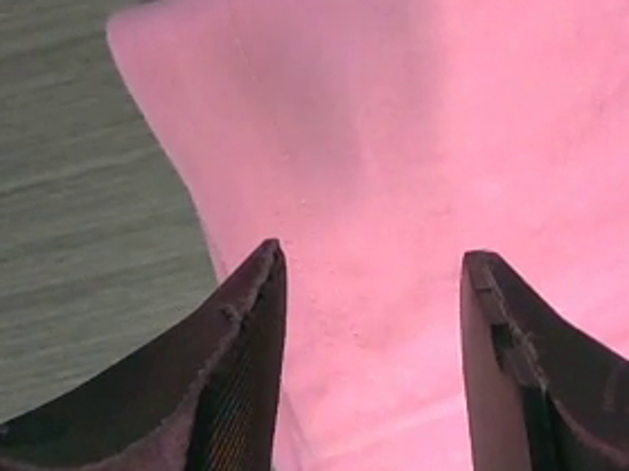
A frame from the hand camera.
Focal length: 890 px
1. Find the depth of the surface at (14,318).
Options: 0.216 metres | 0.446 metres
0.216 metres
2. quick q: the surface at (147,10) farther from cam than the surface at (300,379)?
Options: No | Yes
No
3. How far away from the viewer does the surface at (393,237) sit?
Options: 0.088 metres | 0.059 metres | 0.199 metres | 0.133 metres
0.199 metres
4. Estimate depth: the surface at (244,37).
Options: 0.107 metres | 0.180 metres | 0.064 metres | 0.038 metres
0.180 metres
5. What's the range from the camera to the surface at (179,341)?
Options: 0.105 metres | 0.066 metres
0.105 metres
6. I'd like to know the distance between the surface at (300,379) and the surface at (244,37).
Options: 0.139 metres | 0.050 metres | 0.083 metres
0.083 metres
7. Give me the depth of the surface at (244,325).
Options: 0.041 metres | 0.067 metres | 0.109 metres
0.109 metres
